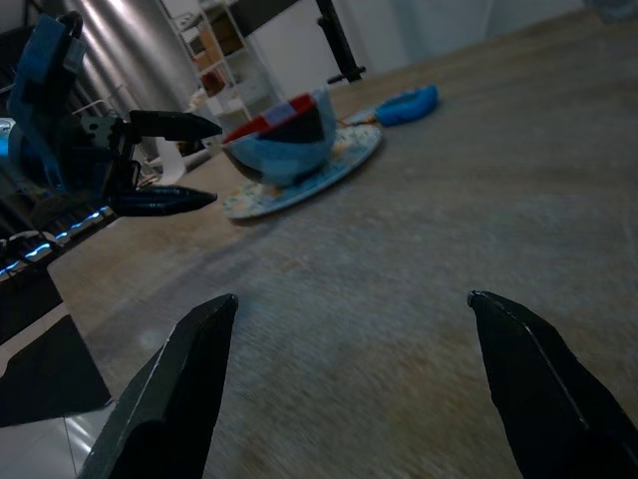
- Of the spot at pixel [44, 105] and the spot at pixel [454, 450], which lies nearer to the camera?
- the spot at pixel [454, 450]
- Checking: how far is the spot at pixel [364, 230] from my camera right now? Round it.
- ~27 cm
- In terms of distance from the camera, does the spot at pixel [314, 447] exceed the spot at pixel [596, 82]?
- no
- What's the z-distance of the spot at pixel [441, 398] from the camera? Round it.
- ~14 cm
- What's the distance to the spot at pixel [541, 191] from the camera position? Round it.
- ~22 cm
- Q: distance between the spot at pixel [541, 191] and the spot at pixel [44, 105]? Round it.
- ~30 cm
